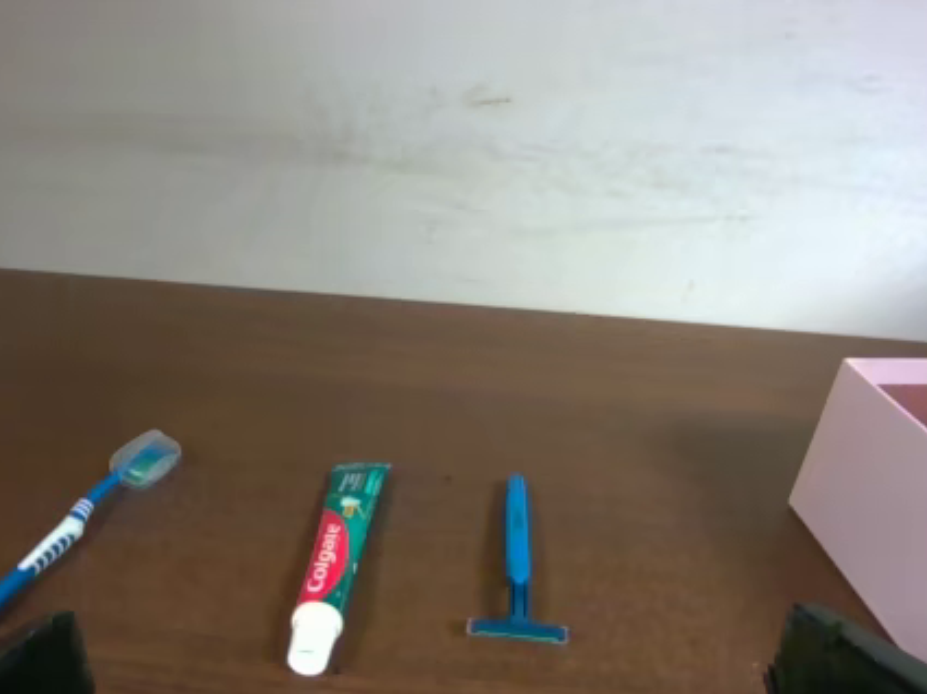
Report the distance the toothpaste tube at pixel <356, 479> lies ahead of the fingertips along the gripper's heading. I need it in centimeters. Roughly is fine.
Approx. 25cm.

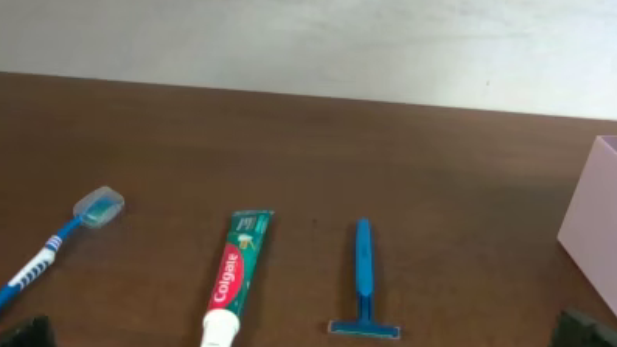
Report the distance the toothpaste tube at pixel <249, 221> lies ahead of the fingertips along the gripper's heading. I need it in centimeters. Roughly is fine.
Approx. 25cm.

